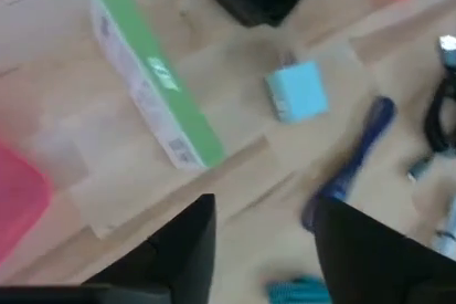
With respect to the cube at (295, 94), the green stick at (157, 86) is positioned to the left in the frame.
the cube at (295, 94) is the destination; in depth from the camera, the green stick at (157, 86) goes farther
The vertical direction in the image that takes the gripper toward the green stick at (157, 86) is up.
